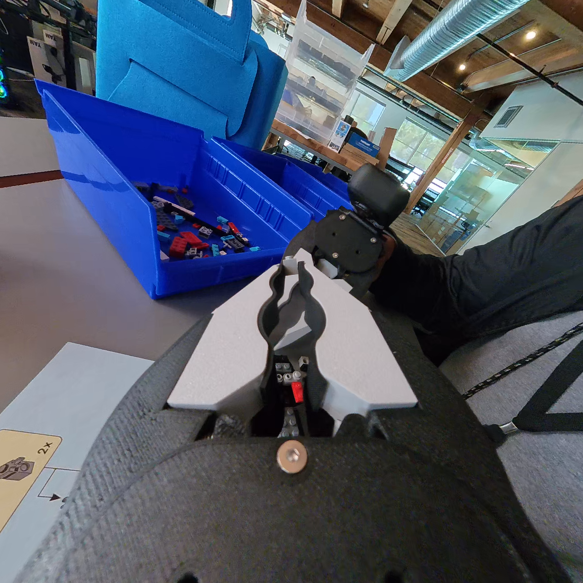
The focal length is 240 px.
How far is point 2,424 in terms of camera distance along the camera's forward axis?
0.135 m

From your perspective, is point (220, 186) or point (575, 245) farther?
point (220, 186)

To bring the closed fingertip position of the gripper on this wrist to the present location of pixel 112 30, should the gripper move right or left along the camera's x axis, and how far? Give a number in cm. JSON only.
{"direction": "left", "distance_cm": 30.8}

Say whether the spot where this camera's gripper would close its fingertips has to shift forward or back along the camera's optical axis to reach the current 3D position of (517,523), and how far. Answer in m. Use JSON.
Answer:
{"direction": "back", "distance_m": 0.108}

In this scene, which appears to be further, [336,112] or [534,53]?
[534,53]

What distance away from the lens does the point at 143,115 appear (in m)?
0.358

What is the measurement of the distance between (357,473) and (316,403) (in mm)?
167

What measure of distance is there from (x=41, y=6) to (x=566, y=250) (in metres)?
4.028

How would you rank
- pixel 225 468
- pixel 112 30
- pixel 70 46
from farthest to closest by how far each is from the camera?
pixel 70 46
pixel 112 30
pixel 225 468

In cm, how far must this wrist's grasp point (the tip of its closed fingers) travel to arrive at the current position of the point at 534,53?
652.1

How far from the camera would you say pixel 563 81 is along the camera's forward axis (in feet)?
13.049

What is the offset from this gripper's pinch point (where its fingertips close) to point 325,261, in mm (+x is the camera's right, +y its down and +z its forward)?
(36, -16, 113)

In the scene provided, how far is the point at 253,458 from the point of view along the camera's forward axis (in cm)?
5.0

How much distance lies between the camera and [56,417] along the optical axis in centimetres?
14.6

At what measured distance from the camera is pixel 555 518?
207 millimetres

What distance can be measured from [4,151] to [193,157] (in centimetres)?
24.2

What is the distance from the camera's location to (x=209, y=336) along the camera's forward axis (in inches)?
3.33

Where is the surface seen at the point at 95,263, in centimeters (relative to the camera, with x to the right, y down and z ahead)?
(-19.7, -2.8, 24.6)

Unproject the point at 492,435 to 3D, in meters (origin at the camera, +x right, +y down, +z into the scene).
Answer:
(0.224, 0.160, 0.273)

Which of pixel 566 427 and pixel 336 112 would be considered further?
pixel 336 112

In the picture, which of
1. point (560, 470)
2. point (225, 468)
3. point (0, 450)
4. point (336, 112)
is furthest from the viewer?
point (336, 112)

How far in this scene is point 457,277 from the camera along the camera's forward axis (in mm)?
405

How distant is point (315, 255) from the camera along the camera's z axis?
0.255 metres

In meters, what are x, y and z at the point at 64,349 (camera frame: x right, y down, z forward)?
(-0.162, 0.042, 0.175)

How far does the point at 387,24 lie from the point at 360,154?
5.677 meters

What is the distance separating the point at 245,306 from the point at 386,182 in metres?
0.137

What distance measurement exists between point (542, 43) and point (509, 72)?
2.013ft
